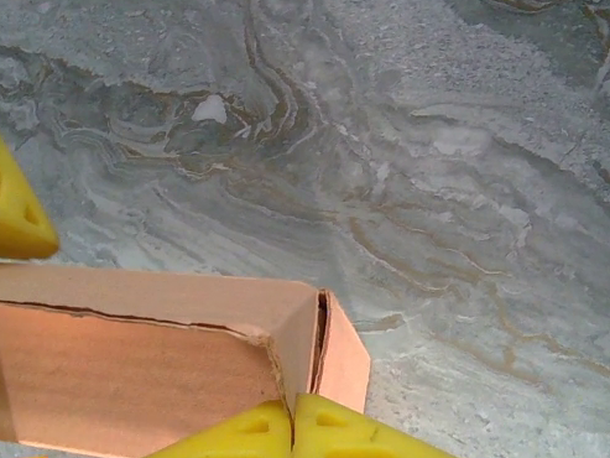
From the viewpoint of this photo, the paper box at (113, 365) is 0.10m away.
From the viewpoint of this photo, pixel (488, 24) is 0.24m away.
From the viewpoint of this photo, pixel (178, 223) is 0.25m away.
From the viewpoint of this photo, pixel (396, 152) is 0.23m away.
